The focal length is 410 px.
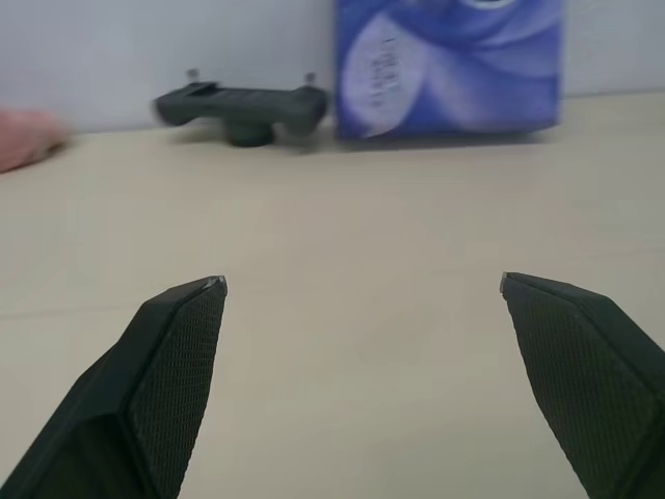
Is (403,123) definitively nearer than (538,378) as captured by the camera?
No

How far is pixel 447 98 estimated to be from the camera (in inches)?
16.59

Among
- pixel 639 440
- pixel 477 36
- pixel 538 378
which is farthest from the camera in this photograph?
pixel 477 36

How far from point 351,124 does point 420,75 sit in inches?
3.39

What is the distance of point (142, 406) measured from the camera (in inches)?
2.38

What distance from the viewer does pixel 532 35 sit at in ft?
1.364

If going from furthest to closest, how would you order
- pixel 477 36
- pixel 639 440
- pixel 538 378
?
pixel 477 36, pixel 538 378, pixel 639 440

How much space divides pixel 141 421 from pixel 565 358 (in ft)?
0.241

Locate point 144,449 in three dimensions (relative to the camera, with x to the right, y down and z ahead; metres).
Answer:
(-0.028, 0.030, 0.061)

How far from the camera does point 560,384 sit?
0.077 m

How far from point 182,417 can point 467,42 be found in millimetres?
453

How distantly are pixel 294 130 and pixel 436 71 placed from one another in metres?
0.159

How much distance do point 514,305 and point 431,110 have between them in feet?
1.208

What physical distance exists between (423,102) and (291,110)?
0.449 feet

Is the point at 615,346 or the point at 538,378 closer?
the point at 615,346

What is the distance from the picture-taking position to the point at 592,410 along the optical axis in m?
0.068

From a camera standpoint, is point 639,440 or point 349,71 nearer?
point 639,440

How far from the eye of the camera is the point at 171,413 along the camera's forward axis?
0.226 ft

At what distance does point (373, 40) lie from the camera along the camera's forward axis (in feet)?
1.361

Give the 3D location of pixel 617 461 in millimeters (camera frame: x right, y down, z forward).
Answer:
(45, 33, 63)

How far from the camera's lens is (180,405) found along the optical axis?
0.072 m

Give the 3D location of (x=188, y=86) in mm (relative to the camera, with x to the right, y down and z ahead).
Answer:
(-171, -198, 489)

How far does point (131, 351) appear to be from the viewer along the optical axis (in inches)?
2.57
